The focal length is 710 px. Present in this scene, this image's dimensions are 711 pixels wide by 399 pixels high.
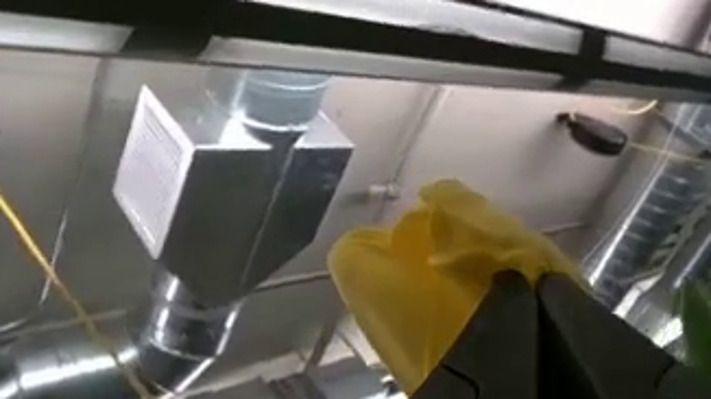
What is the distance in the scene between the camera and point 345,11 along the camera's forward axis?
4.152ft

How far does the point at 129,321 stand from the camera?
258.4 cm

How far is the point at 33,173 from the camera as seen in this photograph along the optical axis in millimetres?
2102

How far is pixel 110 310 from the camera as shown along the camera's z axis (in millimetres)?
2578

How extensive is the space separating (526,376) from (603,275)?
14.733 feet

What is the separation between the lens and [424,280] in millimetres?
118

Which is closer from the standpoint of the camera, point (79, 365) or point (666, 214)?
point (79, 365)

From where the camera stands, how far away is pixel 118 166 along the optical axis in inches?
79.72

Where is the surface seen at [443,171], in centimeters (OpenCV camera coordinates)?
(40.6, -12.9, 317.8)

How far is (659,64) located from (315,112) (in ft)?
3.627

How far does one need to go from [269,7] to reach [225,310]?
1.234m

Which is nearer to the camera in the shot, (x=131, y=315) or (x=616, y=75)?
(x=616, y=75)

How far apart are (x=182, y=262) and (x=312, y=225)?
0.391 meters

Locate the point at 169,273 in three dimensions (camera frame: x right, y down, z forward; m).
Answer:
(-0.482, 0.194, 1.964)

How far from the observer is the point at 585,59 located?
1835 mm

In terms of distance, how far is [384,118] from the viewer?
9.027ft

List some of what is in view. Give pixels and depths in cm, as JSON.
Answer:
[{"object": "yellow blossom", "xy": [419, 275], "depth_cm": 11.9}]

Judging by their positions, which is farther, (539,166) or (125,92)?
(539,166)
